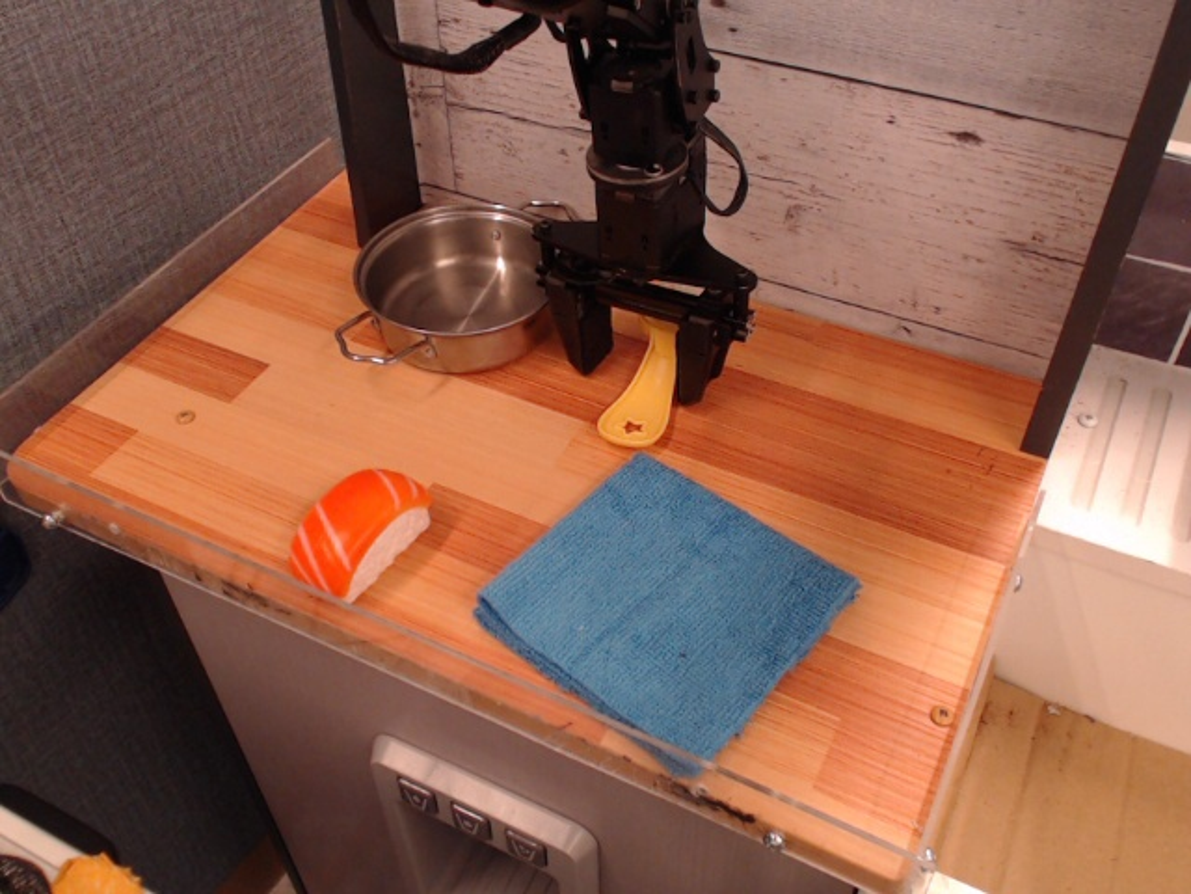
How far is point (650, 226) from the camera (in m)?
0.445
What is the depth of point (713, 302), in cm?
46.1
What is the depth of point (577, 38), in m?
0.411
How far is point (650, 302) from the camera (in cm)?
47.9
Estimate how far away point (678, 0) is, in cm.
38.2
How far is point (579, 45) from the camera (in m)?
0.414
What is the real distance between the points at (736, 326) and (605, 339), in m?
0.084
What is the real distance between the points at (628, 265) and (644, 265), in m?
0.008
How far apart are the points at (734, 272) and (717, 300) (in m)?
0.013
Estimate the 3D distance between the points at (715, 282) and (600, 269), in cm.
6.4
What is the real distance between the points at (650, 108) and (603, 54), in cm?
4.1
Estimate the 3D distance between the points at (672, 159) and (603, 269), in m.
0.077
